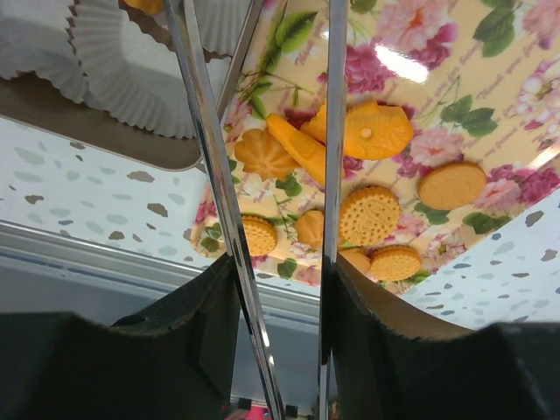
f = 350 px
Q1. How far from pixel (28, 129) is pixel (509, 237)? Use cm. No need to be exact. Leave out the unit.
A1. 38

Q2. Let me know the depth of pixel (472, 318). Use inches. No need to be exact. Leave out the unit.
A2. 16

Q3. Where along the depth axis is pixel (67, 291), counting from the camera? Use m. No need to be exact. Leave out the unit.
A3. 0.42

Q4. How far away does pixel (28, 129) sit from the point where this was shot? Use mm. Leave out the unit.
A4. 239

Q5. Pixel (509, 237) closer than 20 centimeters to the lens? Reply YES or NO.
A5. NO.

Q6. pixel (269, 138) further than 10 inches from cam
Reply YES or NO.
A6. NO.

